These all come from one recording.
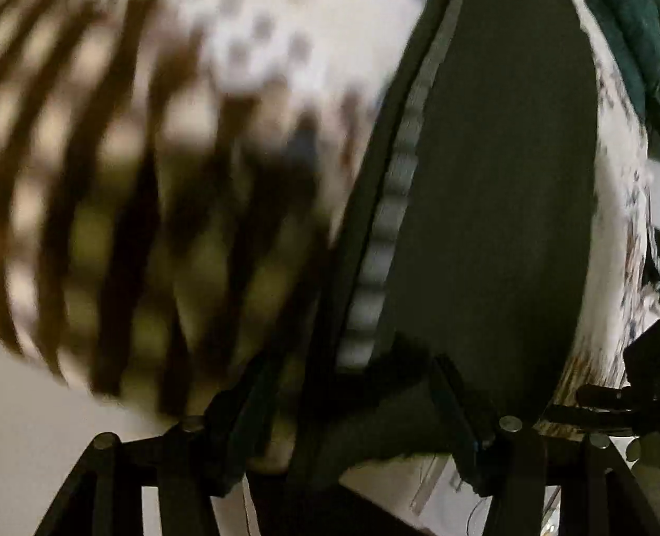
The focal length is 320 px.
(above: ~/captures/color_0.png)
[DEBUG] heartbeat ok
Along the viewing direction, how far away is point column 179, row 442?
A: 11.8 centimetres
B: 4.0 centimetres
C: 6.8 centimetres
C
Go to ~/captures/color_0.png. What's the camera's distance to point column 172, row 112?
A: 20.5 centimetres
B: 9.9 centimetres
B
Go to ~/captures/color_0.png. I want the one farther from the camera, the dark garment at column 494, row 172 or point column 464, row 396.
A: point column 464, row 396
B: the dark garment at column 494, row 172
B
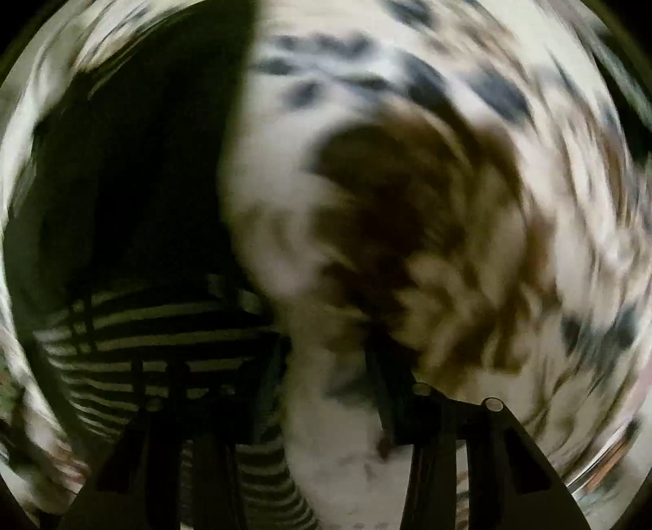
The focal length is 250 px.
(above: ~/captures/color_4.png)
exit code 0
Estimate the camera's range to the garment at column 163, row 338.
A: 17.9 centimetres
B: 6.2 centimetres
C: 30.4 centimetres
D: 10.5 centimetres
D
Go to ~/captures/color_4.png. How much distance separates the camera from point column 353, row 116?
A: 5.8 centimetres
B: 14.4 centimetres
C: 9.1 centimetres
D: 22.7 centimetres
C
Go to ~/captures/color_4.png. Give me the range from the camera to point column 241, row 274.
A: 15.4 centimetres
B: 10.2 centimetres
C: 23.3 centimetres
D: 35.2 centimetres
B
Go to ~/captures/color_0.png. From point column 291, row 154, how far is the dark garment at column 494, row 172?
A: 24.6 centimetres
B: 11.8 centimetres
B
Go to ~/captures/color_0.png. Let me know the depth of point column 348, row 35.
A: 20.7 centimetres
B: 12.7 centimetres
B
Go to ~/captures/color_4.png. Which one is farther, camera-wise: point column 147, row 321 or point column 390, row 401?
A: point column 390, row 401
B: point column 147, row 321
B
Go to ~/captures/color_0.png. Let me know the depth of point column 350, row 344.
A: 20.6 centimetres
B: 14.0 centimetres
B
